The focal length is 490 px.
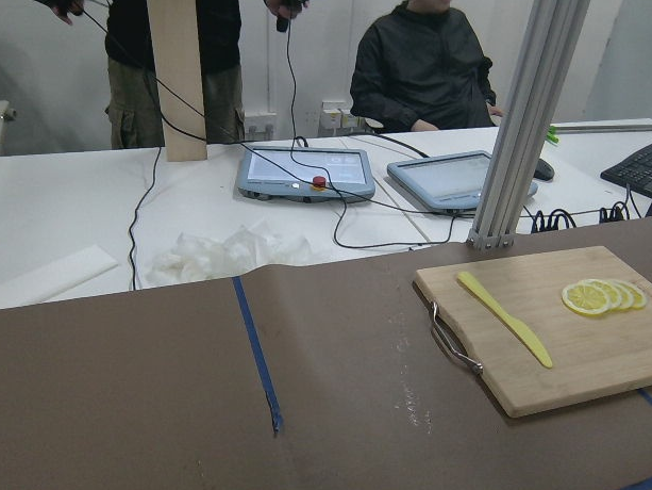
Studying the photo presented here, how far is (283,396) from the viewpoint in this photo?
0.509 m

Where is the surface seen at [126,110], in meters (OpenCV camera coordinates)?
(-0.590, -0.397, 1.469)

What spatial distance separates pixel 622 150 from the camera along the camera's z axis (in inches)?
56.94

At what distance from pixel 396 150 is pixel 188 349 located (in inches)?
35.90

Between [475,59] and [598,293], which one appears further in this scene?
[475,59]

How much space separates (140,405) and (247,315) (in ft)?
0.531

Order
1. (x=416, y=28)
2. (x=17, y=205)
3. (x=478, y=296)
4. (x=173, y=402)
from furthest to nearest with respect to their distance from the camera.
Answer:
(x=416, y=28), (x=17, y=205), (x=478, y=296), (x=173, y=402)

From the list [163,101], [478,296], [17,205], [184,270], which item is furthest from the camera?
[163,101]

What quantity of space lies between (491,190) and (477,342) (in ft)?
0.791

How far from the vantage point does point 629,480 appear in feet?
1.493

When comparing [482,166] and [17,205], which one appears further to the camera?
[482,166]

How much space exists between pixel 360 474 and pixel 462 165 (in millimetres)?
918

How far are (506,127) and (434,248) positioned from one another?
20.2cm

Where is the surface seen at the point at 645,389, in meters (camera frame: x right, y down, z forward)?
(0.360, 0.163, 0.550)

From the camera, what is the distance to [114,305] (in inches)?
23.81

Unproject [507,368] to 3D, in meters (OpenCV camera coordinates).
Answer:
(0.199, 0.135, 0.539)

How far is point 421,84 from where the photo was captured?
5.986 ft

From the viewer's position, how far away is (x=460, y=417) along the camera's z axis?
1.653ft

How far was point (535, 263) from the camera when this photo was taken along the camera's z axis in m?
0.712

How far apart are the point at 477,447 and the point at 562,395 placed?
0.115 metres

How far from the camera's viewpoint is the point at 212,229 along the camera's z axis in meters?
0.950

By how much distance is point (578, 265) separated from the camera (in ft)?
2.354
